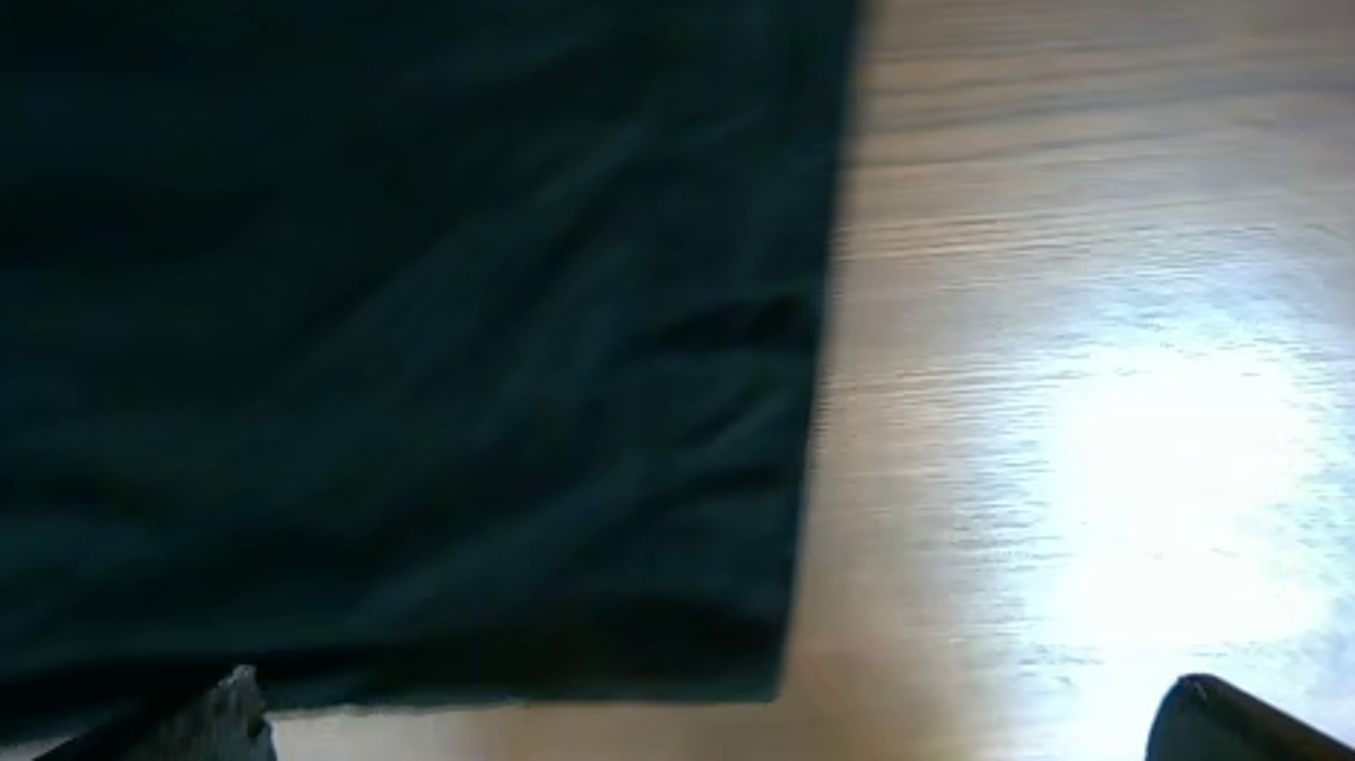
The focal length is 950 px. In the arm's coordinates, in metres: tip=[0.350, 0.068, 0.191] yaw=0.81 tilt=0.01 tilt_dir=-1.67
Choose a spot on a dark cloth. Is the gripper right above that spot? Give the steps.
Dark cloth: pixel (313, 153)
Spot straight below the gripper: (721, 199)
Offset right in the picture: about -0.119 m
Offset up in the picture: about 0.012 m
Picture right, in the arm's axes = (cos(yaw), sin(yaw)) = (cos(0.81), sin(0.81)) = (0.689, 0.724)
Picture up, in the arm's axes = (-sin(yaw), cos(yaw)) = (-0.724, 0.689)
Move = offset right * picture right + offset up * picture up = -0.119 * (0.689, 0.724) + 0.012 * (-0.724, 0.689) = (-0.091, -0.078) m
New position = tip + move = (0.350, 0.068) + (-0.091, -0.078) = (0.259, -0.010) m
Length of the move = sqrt((-0.091)^2 + (-0.078)^2) = 0.120 m
Lined up (within 0.02 m)? 0.120 >= 0.02, so no
